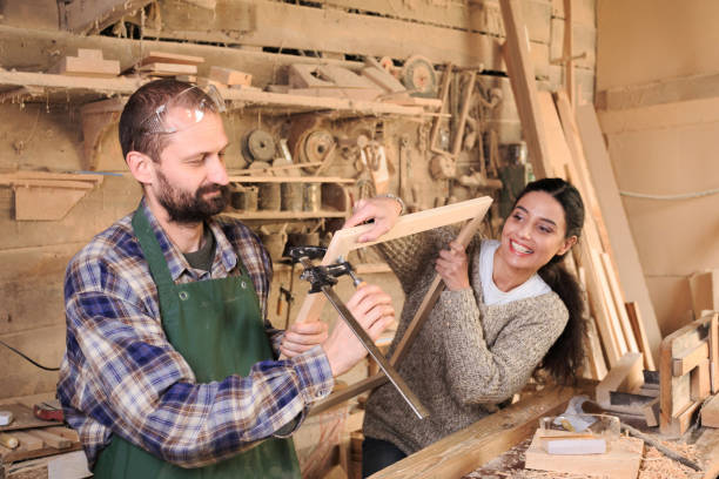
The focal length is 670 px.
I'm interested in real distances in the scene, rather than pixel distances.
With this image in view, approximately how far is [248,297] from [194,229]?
0.25 metres

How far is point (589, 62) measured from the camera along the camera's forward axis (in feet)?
19.2

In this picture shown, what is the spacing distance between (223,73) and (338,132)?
1182 mm

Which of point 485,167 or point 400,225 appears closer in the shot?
point 400,225

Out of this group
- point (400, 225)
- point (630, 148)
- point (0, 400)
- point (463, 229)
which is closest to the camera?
point (400, 225)

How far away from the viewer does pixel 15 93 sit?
2.70 meters

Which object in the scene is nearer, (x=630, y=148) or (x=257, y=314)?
(x=257, y=314)

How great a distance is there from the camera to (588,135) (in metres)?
5.36

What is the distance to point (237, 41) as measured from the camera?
3752 mm

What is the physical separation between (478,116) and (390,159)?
3.14 ft

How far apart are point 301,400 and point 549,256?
1.32 m

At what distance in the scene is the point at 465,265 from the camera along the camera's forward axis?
2.40 metres

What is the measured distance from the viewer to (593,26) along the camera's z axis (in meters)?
5.91

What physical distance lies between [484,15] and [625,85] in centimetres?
149

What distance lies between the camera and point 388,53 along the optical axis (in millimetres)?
4508

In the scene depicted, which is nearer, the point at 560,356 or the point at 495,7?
the point at 560,356

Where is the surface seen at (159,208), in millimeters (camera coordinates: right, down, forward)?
(-541, -84, 1814)

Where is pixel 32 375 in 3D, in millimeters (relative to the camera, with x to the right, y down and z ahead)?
(-1554, 644, 3188)

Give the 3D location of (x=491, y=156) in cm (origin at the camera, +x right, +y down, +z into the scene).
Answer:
(101, -63, 513)

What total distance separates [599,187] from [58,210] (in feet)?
13.0

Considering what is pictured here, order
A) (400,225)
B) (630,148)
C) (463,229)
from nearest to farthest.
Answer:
(400,225)
(463,229)
(630,148)

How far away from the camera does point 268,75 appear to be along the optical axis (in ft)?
12.7

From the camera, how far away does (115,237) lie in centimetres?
173
